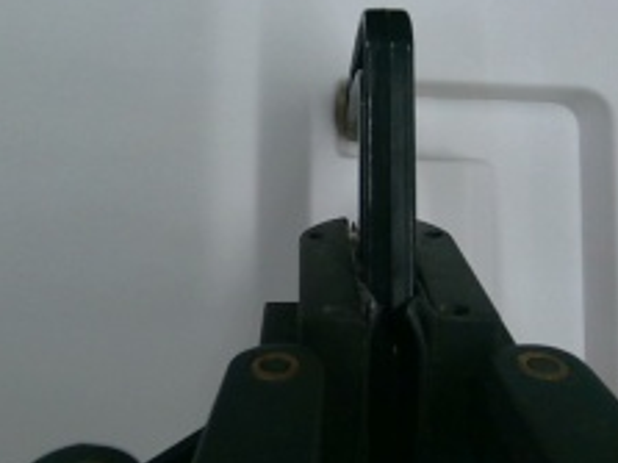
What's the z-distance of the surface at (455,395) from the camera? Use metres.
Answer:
0.081 metres from the camera.
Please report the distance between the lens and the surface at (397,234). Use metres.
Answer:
Its depth is about 0.089 metres.
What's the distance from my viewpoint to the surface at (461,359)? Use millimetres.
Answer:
Around 80 millimetres.
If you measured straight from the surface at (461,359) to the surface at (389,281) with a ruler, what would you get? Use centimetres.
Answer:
Looks like 1.6 centimetres.
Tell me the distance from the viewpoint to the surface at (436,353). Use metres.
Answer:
Around 0.080 metres.
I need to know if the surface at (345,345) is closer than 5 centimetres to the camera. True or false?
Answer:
false
